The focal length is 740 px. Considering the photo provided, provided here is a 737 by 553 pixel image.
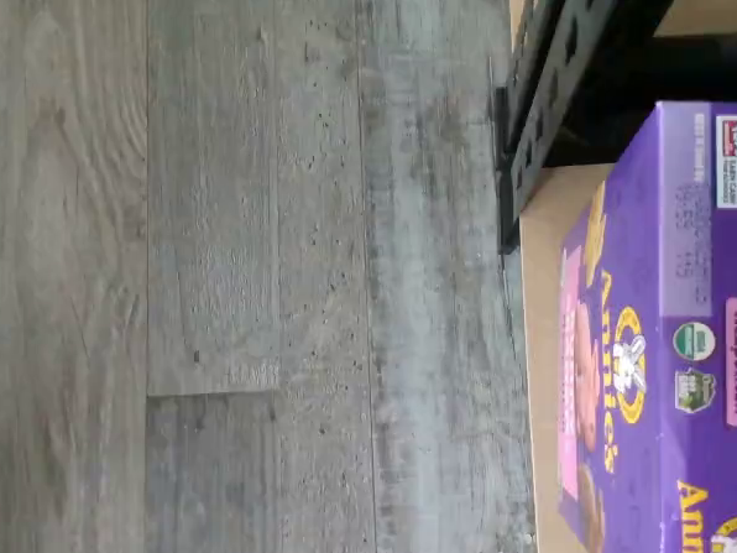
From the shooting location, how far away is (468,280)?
18.33 inches

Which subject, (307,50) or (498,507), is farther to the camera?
(307,50)

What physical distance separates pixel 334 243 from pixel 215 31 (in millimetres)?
165

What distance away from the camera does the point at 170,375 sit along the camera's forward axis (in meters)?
0.47

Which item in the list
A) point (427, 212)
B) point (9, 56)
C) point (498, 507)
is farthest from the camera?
point (9, 56)

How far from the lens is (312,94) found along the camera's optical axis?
494 millimetres

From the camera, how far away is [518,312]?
1.508 feet

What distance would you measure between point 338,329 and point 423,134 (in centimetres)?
13.7

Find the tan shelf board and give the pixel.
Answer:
[542,358]

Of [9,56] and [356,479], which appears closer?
[356,479]

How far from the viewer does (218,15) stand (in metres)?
0.51

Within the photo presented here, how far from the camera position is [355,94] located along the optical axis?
1.612 feet

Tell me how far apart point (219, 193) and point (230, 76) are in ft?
0.26

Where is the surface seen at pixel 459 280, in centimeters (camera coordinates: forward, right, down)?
(46.6, 5.7, 0.2)

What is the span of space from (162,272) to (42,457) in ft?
0.45

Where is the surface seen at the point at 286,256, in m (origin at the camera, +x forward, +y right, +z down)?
(0.477, -0.053, -0.013)

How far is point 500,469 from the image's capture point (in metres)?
0.45

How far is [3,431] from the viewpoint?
18.67 inches
